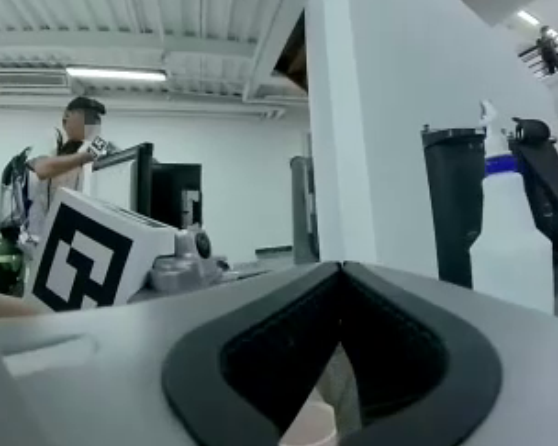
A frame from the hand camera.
Q: Please verify whether the lens is less than 2 m from point column 134, row 81.
A: no
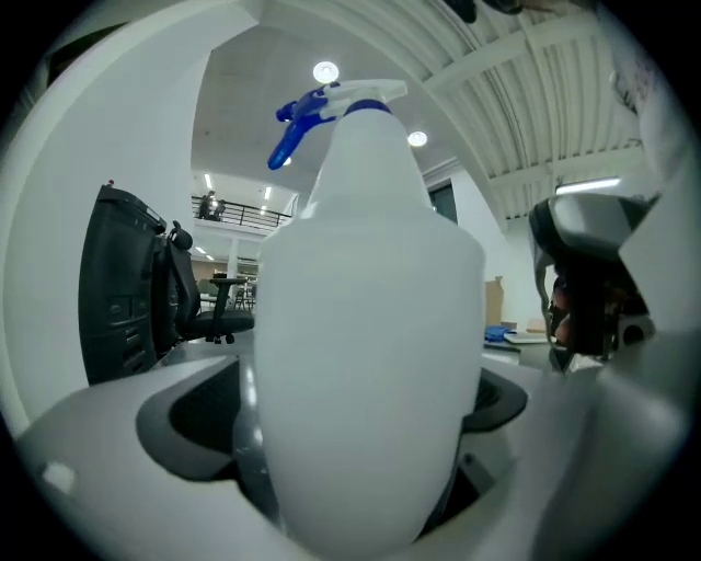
Q: Please verify whether the lens is less than 11 m from point column 245, row 236.
A: yes
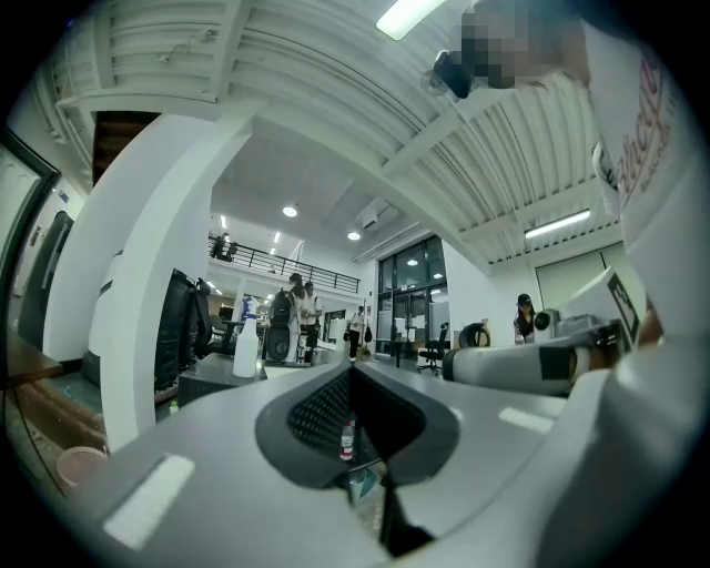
Q: Please verify whether the lens is less than 1.1 m from the spray bottle seen at column 244, row 346.
A: yes
